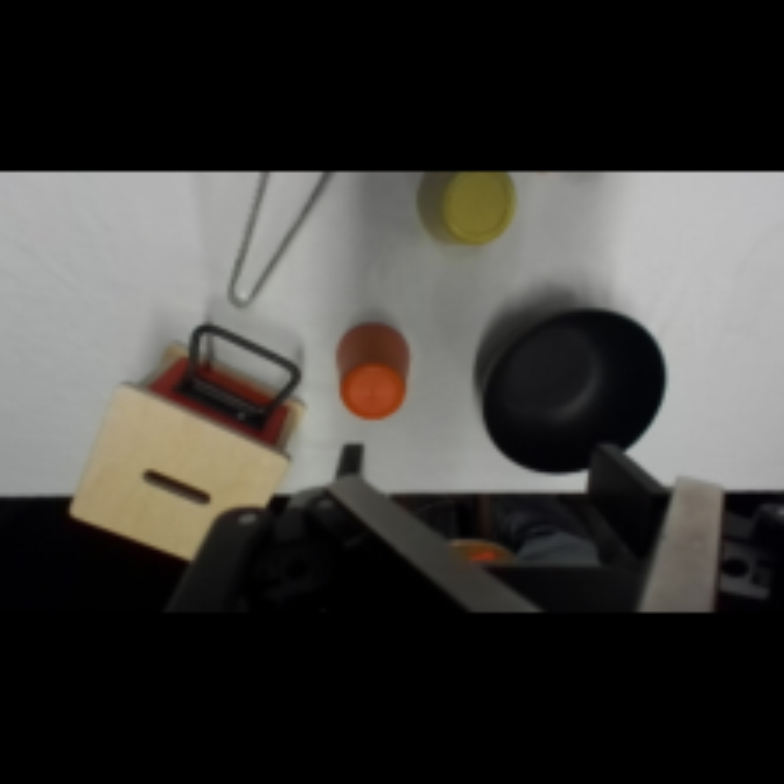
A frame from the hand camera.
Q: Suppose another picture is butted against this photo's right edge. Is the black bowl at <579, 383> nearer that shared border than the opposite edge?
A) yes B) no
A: A) yes
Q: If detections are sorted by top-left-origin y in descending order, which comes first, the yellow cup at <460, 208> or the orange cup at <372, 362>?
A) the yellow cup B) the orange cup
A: B) the orange cup
